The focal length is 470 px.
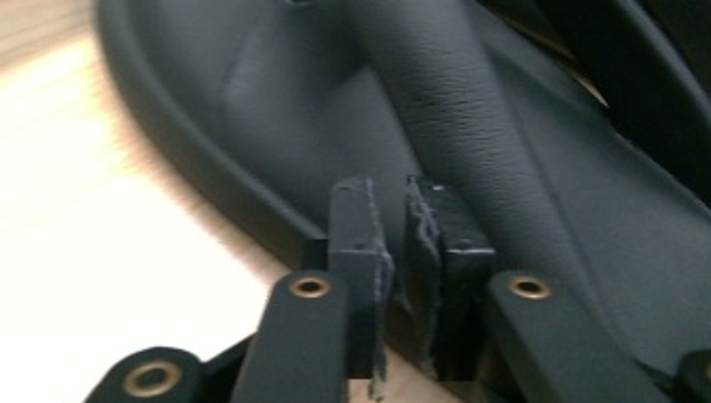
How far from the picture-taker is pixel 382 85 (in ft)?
0.339

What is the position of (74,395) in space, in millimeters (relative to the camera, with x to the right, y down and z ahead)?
(-68, 47, 110)

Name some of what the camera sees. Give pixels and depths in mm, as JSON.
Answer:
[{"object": "strap", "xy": [468, 89], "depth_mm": 102}]

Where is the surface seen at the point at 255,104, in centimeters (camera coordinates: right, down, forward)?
(-2.9, -2.8, 13.6)

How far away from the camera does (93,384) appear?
0.112 metres

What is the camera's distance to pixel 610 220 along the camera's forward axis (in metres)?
0.135

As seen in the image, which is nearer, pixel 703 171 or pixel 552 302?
pixel 552 302

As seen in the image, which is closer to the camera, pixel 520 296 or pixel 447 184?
pixel 520 296

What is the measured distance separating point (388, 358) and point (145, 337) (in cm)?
6.5

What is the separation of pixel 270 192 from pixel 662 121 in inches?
4.56

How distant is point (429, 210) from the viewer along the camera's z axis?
0.275 ft

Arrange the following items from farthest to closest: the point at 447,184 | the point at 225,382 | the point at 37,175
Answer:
1. the point at 37,175
2. the point at 447,184
3. the point at 225,382

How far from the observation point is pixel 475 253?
0.073 meters

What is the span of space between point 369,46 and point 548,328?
73 mm

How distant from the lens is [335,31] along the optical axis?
153mm

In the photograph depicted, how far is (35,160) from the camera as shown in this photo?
0.426 feet

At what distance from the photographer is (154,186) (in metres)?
0.135

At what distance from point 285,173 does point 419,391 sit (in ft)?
0.231
